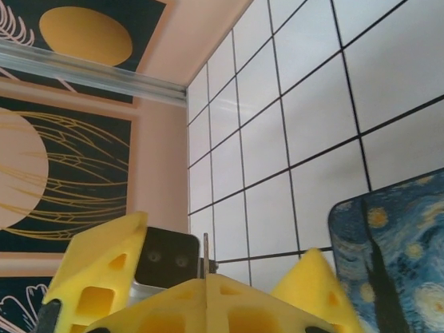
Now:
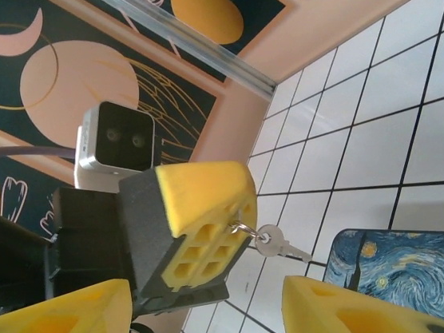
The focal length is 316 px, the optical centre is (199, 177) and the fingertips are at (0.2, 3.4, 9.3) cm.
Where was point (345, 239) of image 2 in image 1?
[341, 215]
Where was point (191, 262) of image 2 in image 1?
out of view
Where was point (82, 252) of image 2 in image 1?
out of view
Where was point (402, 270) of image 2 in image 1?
[433, 226]
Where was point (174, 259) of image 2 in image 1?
out of view
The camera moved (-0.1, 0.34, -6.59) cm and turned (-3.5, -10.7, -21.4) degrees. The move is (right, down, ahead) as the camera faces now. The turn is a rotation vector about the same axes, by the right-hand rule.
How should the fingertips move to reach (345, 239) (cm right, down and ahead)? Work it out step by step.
Same point in image 1: (341, 215)
Lens distortion: small
Without the rotation = (341, 215) rotated by (3.5, 10.7, 21.4) degrees = (392, 264)
Disparity in x = 392 - 345 = 47 px
Pixels from centre = 392 - 199 = 193 px
Depth = (focal length * move right - pixels from centre * move ahead) / disparity = (316 * (-0.1) - 193 * (-6.59)) / 47 = (-31.6 - (-1271.87)) / 47 = 1240.27 / 47 = 26.4 cm
Right of the camera = (x - centre x) * depth / focal length = (345 - 199) * 26.4 / 316 = 12.2 cm
Down from the camera = (y - centre y) * depth / focal length = (239 - 177) * 26.4 / 316 = 5.2 cm
Offset = (right, down, depth) - fingertips = (12.2, 5.2, 26.4) - (0.2, 3.4, 9.3) = (12.0, 1.8, 17.1) cm
Would the fingertips close on that exact spot? no
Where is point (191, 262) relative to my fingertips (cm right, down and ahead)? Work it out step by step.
Same point in image 1: out of view, so can't triangulate
Estimated depth: about 14.2 cm
Right of the camera = (x - centre x) * depth / focal length = (191 - 199) * 14.2 / 316 = -0.4 cm
Down from the camera = (y - centre y) * depth / focal length = (262 - 177) * 14.2 / 316 = 3.8 cm
Offset = (right, down, depth) - fingertips = (-0.4, 3.8, 14.2) - (0.2, 3.4, 9.3) = (-0.6, 0.4, 4.9) cm
Would the fingertips close on that exact spot? no
